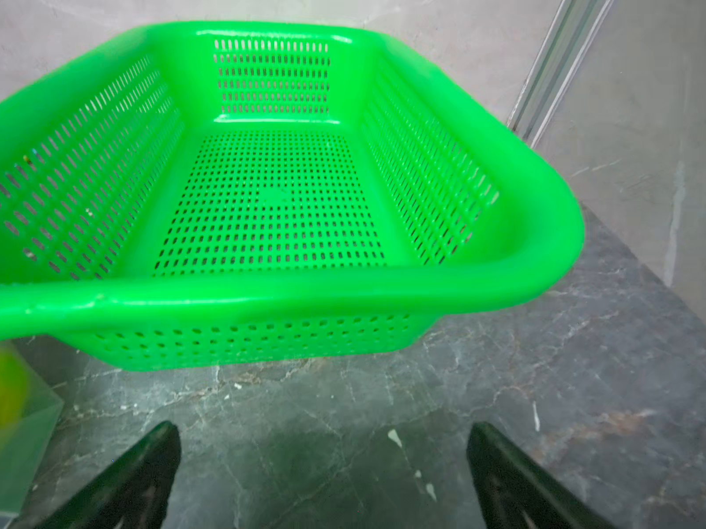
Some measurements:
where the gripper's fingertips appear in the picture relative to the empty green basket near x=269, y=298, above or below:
below
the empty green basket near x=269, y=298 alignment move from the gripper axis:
left: 2cm, up: 4cm
